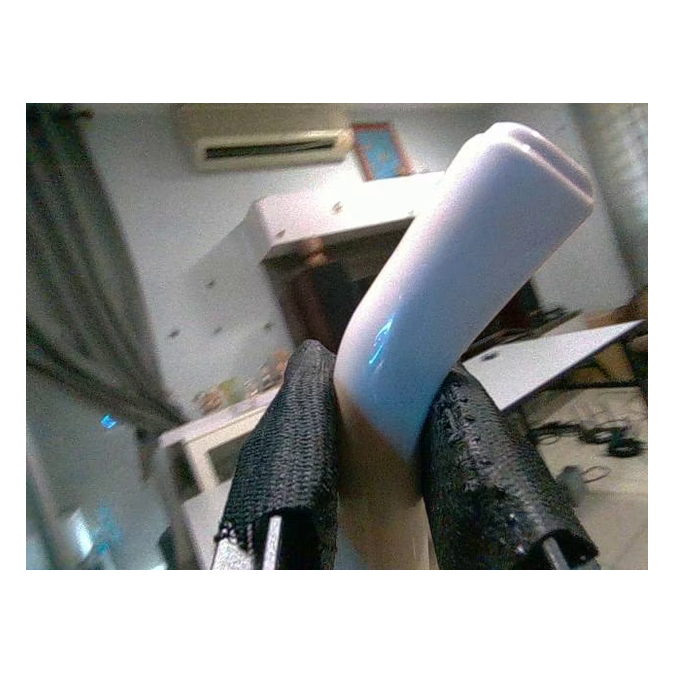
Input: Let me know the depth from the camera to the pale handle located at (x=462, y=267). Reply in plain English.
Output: I'd say 2.7 in.
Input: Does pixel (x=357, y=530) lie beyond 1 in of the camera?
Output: Yes.
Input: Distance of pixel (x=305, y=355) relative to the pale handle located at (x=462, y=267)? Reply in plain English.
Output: approx 1.4 in
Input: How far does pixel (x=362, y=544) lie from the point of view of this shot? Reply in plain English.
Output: 3.2 in from the camera.
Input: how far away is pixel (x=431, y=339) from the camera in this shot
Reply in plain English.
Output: I'd estimate 2.7 in.
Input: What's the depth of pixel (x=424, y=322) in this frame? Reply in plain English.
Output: About 2.7 in from the camera.
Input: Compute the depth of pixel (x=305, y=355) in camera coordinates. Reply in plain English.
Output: I'd say 3.3 in.
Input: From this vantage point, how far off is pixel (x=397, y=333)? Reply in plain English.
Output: That's 2.7 in.
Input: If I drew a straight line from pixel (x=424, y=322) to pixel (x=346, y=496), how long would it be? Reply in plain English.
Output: They're about 1.5 in apart.
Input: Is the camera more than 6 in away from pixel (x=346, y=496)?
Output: No.
